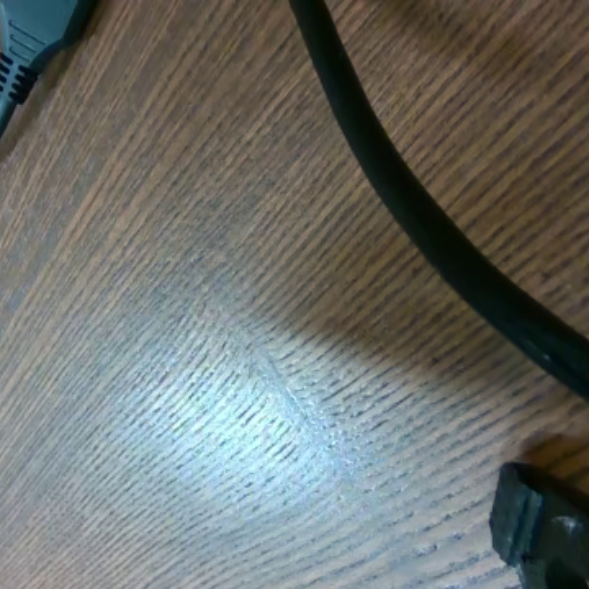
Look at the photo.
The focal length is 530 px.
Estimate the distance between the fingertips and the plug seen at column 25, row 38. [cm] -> 11.9
